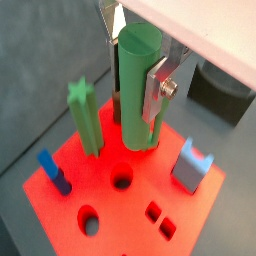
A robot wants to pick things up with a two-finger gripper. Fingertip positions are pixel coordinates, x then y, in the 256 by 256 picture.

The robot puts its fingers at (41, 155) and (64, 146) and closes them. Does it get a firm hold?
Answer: No

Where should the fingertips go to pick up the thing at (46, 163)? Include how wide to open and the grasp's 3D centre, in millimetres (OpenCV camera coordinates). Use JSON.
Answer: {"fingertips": [[45, 187], [66, 164]], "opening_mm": 37, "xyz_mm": [-102, 52, 232]}

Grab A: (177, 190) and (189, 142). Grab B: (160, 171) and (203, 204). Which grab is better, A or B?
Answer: A

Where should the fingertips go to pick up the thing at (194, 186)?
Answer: [[170, 153], [210, 187]]

